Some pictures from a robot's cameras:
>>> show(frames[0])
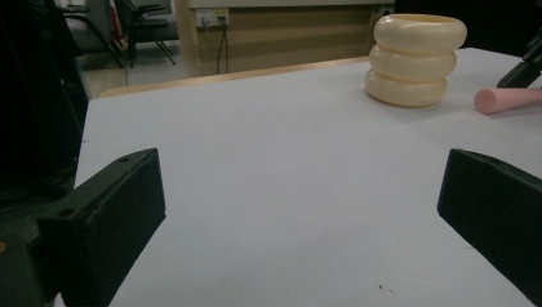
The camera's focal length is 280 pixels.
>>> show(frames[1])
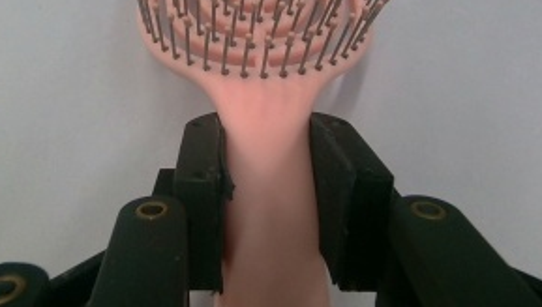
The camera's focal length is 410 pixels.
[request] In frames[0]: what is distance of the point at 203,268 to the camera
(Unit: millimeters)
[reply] 158 mm
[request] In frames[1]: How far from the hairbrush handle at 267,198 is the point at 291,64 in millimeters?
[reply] 31 mm
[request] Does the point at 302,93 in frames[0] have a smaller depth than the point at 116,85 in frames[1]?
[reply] nope
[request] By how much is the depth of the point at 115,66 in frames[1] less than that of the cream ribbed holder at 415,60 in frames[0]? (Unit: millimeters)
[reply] 192 mm
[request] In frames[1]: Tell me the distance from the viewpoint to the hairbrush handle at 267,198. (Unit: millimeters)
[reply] 85 mm
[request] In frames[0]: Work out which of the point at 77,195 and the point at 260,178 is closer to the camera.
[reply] the point at 77,195
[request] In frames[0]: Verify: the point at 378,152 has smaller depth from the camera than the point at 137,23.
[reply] yep
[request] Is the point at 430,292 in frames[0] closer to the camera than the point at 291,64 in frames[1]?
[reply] nope
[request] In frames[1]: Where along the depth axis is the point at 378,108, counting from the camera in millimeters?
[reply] 140 mm
